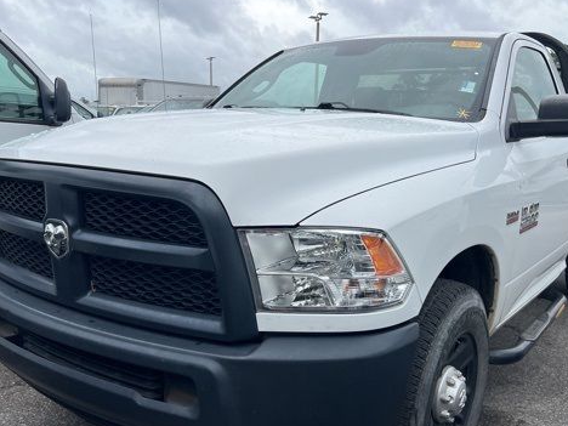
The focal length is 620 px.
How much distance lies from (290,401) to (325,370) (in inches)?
5.3

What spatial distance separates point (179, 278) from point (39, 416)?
1586mm

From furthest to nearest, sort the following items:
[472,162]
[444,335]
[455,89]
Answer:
1. [455,89]
2. [472,162]
3. [444,335]

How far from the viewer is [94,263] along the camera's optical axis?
210 cm

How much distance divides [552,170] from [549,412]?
130 cm

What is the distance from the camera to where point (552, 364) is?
379 cm

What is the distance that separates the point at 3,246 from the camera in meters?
2.59

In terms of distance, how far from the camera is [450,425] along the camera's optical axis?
2.44 metres

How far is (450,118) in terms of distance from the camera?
9.30 feet

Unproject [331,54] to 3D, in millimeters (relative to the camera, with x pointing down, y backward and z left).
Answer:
(-925, -3668, -281)

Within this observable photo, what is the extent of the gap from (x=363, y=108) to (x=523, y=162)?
0.82m

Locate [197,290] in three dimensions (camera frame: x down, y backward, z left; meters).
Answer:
(0.23, -1.88, 0.26)

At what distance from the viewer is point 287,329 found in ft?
5.81

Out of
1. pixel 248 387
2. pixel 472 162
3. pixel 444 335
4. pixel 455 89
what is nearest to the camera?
pixel 248 387

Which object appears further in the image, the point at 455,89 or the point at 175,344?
the point at 455,89

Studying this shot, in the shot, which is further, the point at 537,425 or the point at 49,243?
the point at 537,425

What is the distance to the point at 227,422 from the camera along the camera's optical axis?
177cm

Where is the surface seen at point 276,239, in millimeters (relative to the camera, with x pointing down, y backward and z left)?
(78, -1810, 22)

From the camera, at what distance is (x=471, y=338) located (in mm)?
2471

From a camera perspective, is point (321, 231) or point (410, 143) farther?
point (410, 143)

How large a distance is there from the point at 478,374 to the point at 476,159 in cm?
90

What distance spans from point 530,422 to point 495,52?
6.11 feet

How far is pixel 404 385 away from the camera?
187cm
